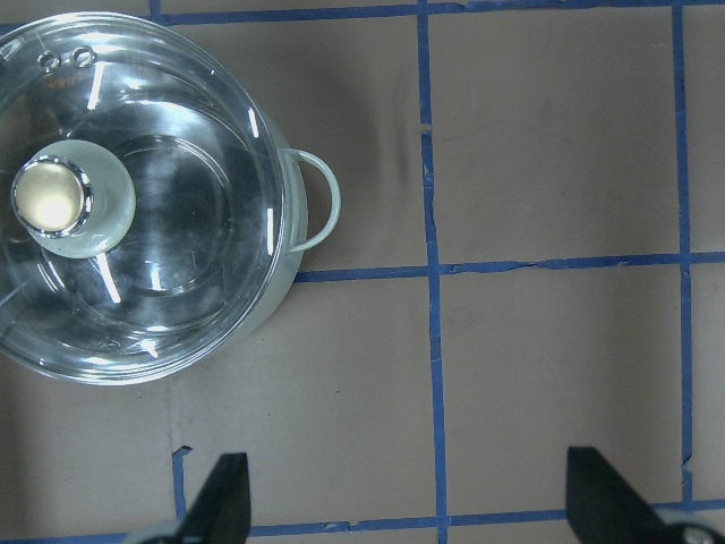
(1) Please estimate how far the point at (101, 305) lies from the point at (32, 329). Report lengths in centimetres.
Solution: Close to 5.6 centimetres.
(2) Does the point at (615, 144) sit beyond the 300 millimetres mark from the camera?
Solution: Yes
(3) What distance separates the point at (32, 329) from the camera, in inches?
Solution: Approximately 14.4 inches.
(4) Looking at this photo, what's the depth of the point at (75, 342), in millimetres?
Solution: Somewhere near 373 millimetres.
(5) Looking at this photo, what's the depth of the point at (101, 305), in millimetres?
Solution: Looks like 414 millimetres.
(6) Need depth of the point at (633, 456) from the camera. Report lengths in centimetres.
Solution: About 49.5 centimetres from the camera.
